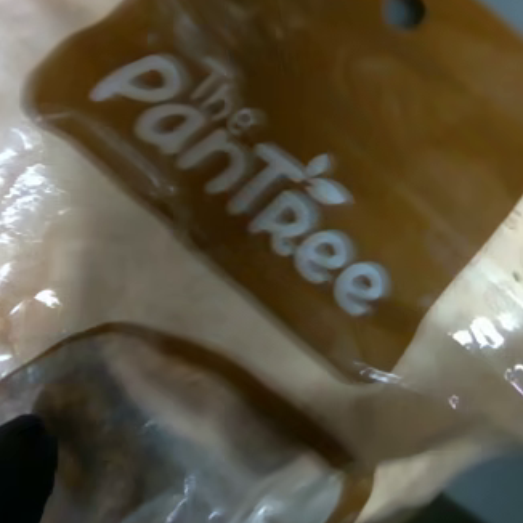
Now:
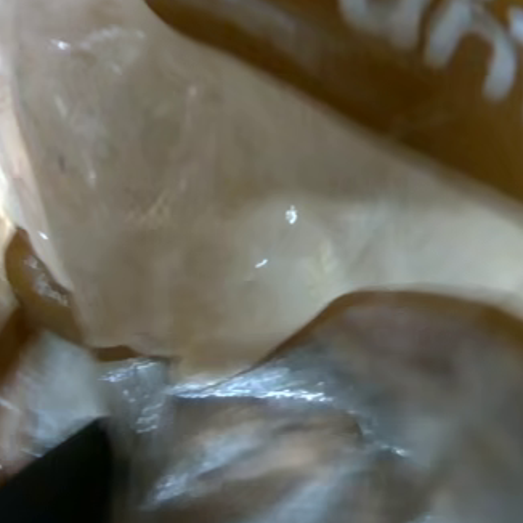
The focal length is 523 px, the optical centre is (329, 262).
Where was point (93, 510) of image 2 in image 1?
on the gripper
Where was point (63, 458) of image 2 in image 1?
on the gripper
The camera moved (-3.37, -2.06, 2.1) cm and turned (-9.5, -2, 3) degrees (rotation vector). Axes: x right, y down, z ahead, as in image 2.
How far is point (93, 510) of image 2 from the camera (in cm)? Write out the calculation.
Match in image 1: it moves with the camera, so can't triangulate
Estimated depth: about 6.4 cm
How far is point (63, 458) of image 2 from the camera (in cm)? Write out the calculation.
Match in image 1: it moves with the camera, so can't triangulate
Estimated depth: about 6.9 cm
